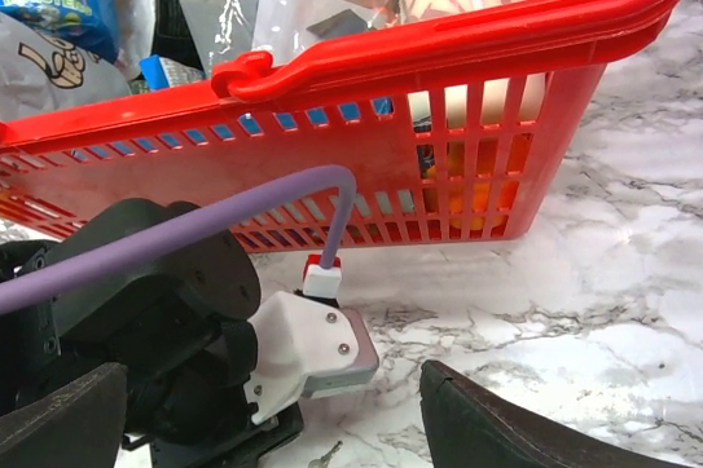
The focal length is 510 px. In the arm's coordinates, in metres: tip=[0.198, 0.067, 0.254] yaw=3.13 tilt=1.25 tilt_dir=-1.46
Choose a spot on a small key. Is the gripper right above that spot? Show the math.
Small key: at (319, 467)
Going straight down, the gripper lands at: (405, 442)
Offset right in the image ≈ -0.066 m
Offset up in the image ≈ -0.016 m
Image right, in the arm's axes = (cos(yaw), sin(yaw)) = (cos(3.13), sin(3.13)) = (-1.000, 0.012)
Image up, in the arm's axes = (-sin(yaw), cos(yaw)) = (-0.012, -1.000)
Move = offset right × image right + offset up × image up = -0.066 × (-1.000, 0.012) + (-0.016) × (-0.012, -1.000) = (0.066, 0.015) m
Target = tip + move = (0.198, 0.067) + (0.066, 0.015) = (0.264, 0.082) m
Distance to move = √(0.066² + 0.015²) = 0.068 m
Lined up (within 0.02 m)? 0.068 ≥ 0.02, so no
